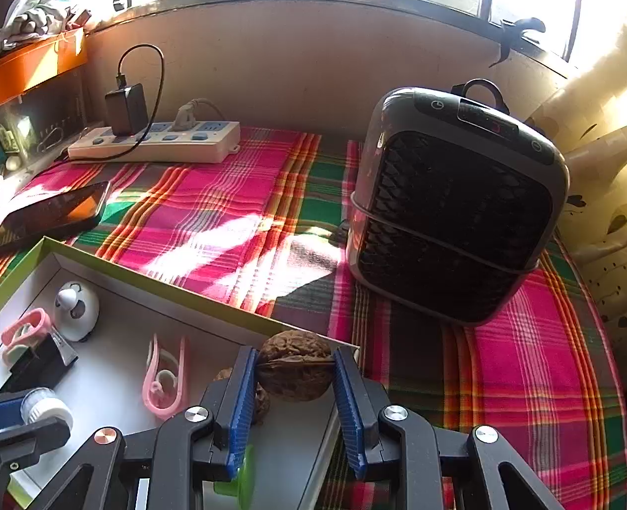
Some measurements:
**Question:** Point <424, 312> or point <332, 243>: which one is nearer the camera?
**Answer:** point <424, 312>

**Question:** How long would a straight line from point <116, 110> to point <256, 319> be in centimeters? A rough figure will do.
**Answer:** 35

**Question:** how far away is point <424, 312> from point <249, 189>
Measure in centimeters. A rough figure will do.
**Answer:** 19

